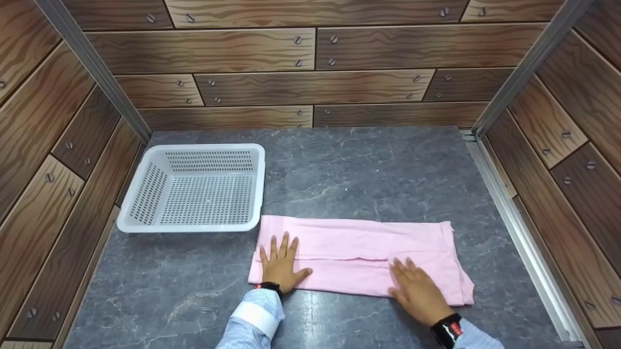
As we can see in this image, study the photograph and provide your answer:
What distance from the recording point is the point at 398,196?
785mm

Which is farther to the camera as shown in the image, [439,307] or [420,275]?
[420,275]

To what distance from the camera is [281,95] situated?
2.710ft

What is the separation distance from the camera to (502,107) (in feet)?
2.800

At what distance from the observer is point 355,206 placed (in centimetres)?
76.6

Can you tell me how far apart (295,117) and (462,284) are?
2.188 feet

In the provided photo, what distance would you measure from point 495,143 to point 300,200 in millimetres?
702

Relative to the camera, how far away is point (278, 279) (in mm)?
593

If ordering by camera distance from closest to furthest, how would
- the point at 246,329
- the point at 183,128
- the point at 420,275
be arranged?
the point at 246,329, the point at 420,275, the point at 183,128

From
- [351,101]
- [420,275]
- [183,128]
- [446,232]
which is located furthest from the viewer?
[183,128]

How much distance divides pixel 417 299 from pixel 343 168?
16.35 inches

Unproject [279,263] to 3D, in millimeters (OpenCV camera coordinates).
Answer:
(-52, 231, 645)

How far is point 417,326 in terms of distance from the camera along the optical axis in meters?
0.596

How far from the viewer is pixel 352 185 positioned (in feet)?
2.648

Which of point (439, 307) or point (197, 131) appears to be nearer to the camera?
point (439, 307)

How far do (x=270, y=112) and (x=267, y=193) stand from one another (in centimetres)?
27.7

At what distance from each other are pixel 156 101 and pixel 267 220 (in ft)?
1.732

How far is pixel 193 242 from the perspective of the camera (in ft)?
2.342

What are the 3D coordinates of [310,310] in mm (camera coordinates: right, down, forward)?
(22, 332, 618)

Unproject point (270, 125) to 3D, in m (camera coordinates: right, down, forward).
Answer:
(-0.107, -0.156, 0.945)

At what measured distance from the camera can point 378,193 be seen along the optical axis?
2.600 ft

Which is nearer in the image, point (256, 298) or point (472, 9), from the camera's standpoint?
point (256, 298)

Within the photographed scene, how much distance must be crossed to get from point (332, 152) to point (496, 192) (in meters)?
0.529
